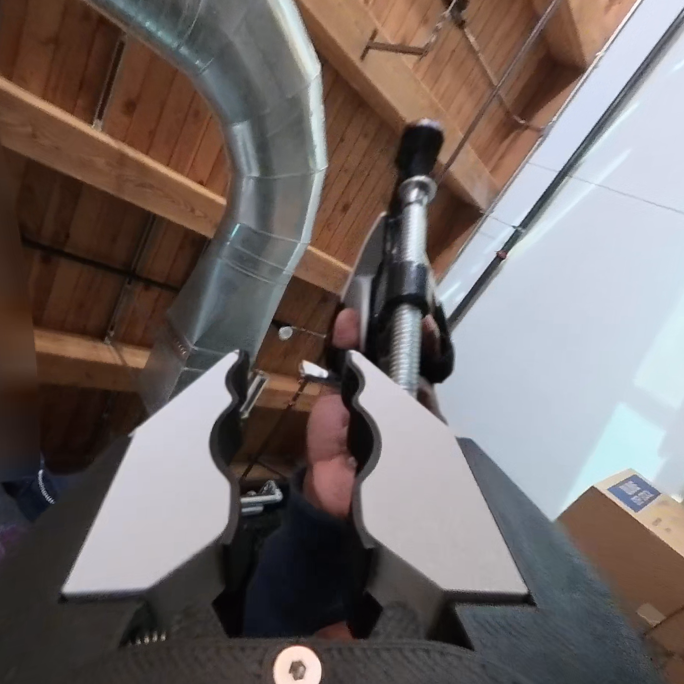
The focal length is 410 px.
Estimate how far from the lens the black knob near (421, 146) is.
Somewhere near 0.251 m.
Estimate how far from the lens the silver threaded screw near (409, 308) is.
Somewhere near 0.197 m.
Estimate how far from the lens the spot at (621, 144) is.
Somewhere near 3.572 m.
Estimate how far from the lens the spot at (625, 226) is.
Somewhere near 3.409 m.
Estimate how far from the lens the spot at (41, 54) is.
Somewhere near 1.907 m.
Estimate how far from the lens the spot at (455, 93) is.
Somewhere near 3.521 m.
